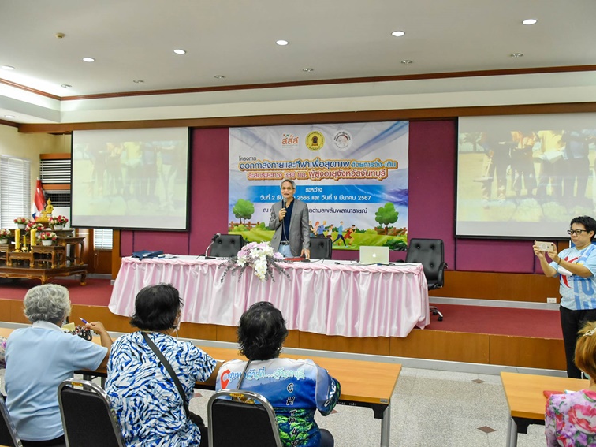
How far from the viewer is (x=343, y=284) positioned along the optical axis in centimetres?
452

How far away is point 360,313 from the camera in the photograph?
4474 millimetres

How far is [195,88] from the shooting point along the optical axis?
7.60 metres

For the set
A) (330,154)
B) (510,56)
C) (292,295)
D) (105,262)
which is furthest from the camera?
(105,262)

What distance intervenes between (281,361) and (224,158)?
20.0ft

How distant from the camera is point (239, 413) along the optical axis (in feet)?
5.25

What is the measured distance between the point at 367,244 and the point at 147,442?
5415 millimetres

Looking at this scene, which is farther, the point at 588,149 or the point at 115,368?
the point at 588,149

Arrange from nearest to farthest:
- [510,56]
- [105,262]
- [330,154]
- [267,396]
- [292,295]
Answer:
1. [267,396]
2. [292,295]
3. [510,56]
4. [330,154]
5. [105,262]

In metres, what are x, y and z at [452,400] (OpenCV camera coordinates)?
(1.15, 1.32, 3.63)

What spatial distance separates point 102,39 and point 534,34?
470 cm

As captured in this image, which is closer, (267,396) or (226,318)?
(267,396)

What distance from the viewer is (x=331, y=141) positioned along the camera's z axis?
23.0 feet

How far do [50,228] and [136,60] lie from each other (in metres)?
3.16

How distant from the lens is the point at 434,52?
5.74 metres

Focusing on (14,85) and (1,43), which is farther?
(14,85)

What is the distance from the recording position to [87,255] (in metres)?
8.83

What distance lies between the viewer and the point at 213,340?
5033 millimetres

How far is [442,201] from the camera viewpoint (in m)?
6.62

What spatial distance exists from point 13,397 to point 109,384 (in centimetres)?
54

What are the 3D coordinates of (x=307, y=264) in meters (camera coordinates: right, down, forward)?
(0.09, 0.39, 4.63)

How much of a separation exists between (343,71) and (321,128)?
2.87 ft

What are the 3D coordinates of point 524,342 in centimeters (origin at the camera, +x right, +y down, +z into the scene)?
(198, 104, 425)
